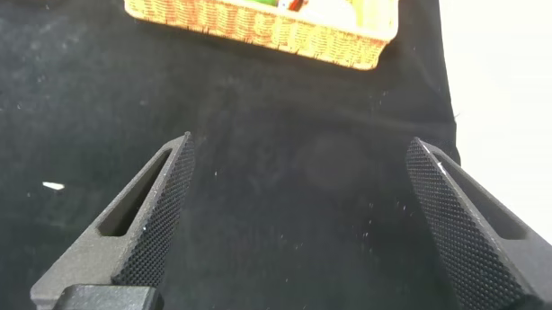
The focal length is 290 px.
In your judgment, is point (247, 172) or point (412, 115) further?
point (412, 115)

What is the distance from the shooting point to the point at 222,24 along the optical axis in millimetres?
426

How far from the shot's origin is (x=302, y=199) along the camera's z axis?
0.348 meters

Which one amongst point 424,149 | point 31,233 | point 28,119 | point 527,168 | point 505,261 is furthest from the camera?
point 527,168

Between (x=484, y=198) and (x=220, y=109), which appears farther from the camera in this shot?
(x=220, y=109)

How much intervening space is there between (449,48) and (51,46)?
2.024 ft

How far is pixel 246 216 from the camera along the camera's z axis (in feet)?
1.087

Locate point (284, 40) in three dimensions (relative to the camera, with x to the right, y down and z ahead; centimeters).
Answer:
(1.3, -16.8, 43.2)

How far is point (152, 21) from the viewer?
43.8 centimetres

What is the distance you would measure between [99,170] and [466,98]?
1.734 feet

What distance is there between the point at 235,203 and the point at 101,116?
0.201 metres

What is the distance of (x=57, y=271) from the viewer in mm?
70

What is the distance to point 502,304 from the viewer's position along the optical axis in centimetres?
7.1

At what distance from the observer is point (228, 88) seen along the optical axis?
0.404 metres

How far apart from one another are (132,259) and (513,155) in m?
0.497

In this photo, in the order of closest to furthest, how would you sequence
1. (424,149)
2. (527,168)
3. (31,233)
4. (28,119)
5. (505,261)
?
(505,261) → (424,149) → (31,233) → (28,119) → (527,168)

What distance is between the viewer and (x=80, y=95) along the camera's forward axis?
37.1cm

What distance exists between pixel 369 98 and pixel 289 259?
0.257 meters

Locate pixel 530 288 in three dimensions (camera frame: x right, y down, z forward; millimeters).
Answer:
(58, 30, 64)

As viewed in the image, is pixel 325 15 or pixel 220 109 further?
pixel 325 15

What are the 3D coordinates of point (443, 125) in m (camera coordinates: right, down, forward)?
(0.246, -0.043, 0.424)

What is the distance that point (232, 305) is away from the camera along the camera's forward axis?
29.1 centimetres

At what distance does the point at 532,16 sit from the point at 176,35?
21.17 inches
